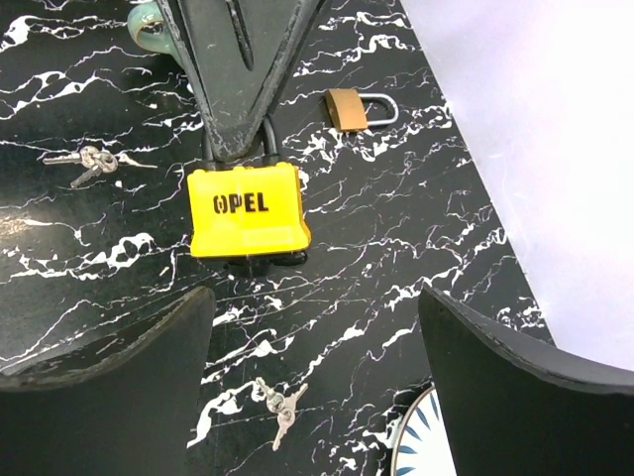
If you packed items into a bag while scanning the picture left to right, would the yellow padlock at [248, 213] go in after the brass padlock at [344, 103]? no
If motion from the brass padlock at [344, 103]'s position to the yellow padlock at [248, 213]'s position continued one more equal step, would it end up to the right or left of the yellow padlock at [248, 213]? left
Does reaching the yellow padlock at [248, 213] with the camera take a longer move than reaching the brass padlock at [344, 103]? no
